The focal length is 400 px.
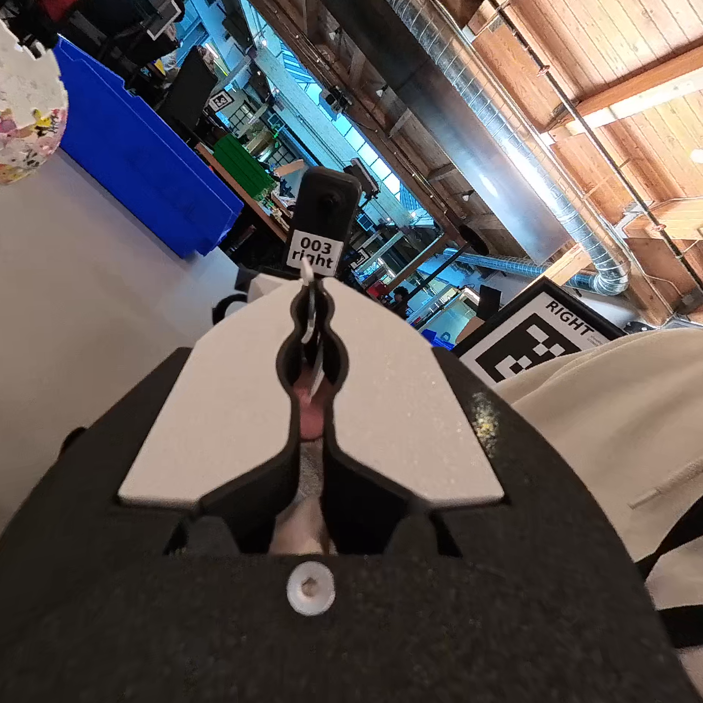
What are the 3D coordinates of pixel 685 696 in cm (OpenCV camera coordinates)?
(3.6, 3.8, 5.1)

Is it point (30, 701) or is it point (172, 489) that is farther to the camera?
point (172, 489)

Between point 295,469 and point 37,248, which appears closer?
point 295,469

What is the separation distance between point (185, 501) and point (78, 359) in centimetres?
23.9

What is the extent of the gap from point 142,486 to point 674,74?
145.92 inches

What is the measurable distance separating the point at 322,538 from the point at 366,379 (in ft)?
0.813

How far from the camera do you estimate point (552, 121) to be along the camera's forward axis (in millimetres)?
3917

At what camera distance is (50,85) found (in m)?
0.220

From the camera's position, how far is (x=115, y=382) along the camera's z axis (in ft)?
0.854

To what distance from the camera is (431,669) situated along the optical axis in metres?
0.047

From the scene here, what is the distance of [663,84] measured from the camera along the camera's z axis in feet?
8.430

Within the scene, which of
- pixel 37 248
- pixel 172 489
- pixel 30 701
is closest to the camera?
pixel 30 701

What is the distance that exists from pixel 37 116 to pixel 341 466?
27.2 cm

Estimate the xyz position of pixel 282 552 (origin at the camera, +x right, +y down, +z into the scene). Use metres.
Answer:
(-0.048, 0.132, 0.275)

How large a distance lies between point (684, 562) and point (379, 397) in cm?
29.8

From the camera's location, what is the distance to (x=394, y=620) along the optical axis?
50mm

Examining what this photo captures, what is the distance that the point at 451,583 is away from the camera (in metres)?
0.054

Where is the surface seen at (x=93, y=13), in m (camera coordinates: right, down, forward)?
(-1.592, -2.082, 2.112)

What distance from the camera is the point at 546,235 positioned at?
14.700ft

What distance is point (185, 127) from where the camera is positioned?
1.838 m

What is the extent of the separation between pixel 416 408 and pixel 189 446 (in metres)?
0.044

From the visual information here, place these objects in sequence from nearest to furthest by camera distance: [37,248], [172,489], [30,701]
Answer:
[30,701]
[172,489]
[37,248]

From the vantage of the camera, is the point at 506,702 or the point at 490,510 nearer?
the point at 506,702
